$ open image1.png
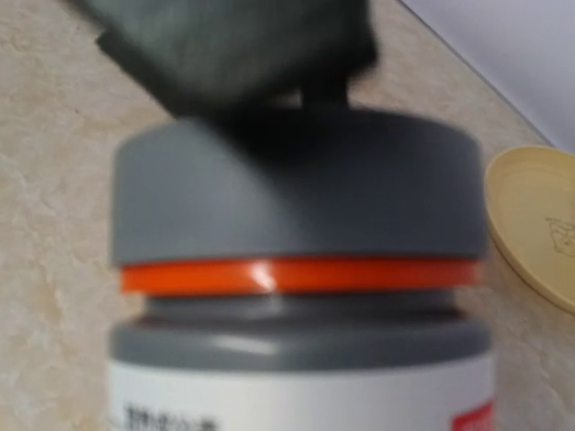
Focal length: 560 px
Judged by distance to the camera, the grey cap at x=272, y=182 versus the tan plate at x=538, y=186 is closer.
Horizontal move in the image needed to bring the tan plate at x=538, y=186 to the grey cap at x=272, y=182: left.
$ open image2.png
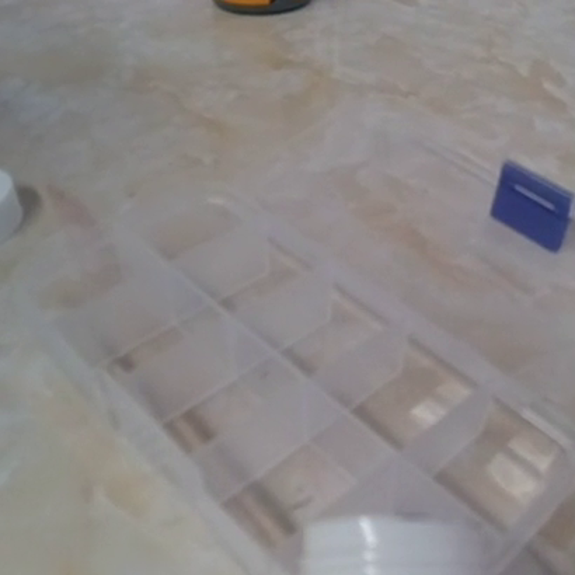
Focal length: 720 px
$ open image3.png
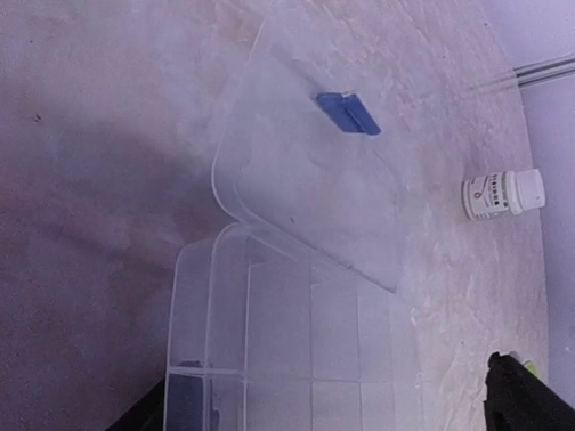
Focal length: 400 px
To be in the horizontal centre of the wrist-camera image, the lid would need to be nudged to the left.
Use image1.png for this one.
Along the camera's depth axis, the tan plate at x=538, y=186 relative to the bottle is farther.
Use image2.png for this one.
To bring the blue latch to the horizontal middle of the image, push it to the left.
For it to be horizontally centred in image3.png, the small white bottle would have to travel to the left.
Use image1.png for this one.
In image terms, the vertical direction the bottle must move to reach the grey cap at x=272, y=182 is up.
